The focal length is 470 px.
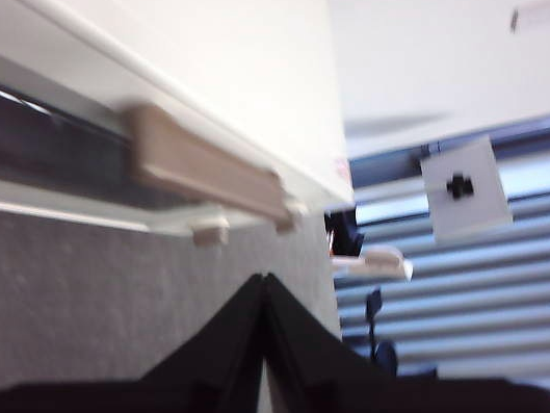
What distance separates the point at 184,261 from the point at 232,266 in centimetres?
11.7

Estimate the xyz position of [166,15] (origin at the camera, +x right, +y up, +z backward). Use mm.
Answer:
(-37, 66, -160)

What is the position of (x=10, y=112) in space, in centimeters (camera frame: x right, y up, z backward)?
(-9.5, 3.4, -16.8)

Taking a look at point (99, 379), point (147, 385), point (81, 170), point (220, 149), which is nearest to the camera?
point (147, 385)

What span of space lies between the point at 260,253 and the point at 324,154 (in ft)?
1.315

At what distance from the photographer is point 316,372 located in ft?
0.263

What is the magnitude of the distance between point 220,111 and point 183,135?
0.019m

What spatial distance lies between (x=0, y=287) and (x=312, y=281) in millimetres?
684

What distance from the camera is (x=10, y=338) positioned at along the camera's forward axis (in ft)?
1.001

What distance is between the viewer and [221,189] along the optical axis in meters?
0.204

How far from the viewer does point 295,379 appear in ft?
0.263

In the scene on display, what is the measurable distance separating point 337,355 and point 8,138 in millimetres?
169

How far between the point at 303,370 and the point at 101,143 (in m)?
0.161

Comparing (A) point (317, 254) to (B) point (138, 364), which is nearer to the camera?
(B) point (138, 364)

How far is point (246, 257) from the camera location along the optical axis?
0.667m

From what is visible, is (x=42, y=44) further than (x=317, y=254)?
No

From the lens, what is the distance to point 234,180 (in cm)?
21.7

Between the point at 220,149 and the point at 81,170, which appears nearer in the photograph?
the point at 220,149

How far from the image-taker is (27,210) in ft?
1.079

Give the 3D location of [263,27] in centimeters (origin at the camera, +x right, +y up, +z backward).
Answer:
(-0.6, 9.8, -25.7)

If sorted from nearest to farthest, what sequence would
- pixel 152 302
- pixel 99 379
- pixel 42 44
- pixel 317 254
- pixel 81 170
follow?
pixel 42 44 < pixel 81 170 < pixel 99 379 < pixel 152 302 < pixel 317 254

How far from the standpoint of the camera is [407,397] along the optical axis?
0.055m

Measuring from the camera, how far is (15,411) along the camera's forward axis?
0.175ft
